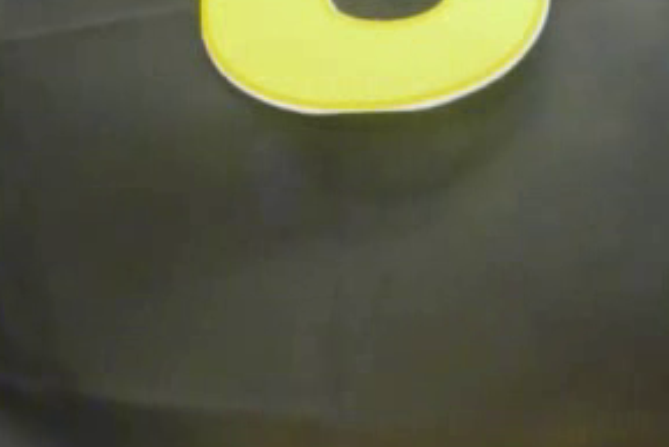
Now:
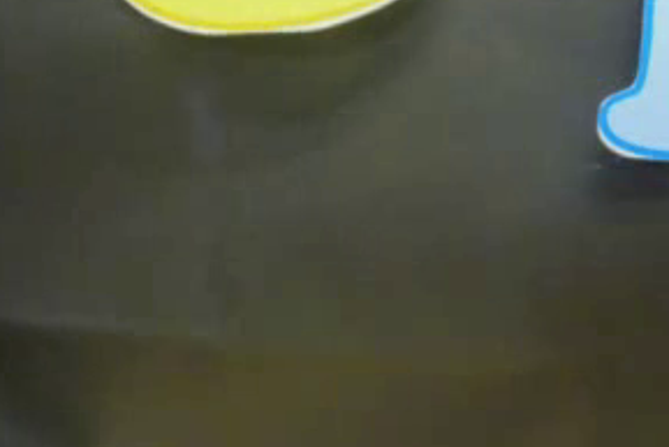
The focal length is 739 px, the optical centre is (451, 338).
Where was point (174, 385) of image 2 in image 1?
out of view
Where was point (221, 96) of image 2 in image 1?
[324, 171]
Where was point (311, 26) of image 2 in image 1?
[419, 105]
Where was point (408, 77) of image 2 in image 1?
[515, 152]
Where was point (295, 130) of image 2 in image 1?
[404, 207]
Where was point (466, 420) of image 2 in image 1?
out of view
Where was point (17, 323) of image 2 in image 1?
[120, 395]
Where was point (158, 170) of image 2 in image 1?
[265, 246]
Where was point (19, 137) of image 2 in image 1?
[117, 212]
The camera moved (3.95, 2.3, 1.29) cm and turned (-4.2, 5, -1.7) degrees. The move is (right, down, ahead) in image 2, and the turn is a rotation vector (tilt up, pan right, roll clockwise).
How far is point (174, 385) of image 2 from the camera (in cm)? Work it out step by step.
In image 1: out of view, so can't triangulate
Depth by eye ≈ 65.2 cm
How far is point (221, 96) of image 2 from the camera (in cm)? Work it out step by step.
In image 1: (324, 171)
Lens distortion: too large to triangulate
Depth by eye ≈ 55.2 cm
